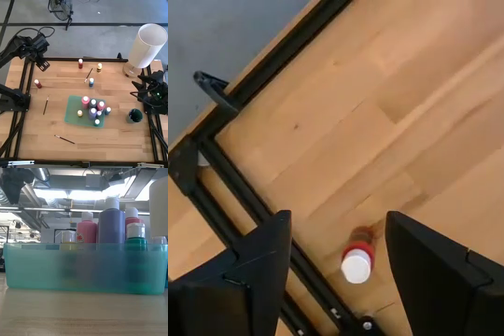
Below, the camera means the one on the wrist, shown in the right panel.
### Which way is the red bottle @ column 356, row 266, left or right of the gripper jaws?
Right

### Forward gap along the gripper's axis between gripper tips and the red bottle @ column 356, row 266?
0.138m

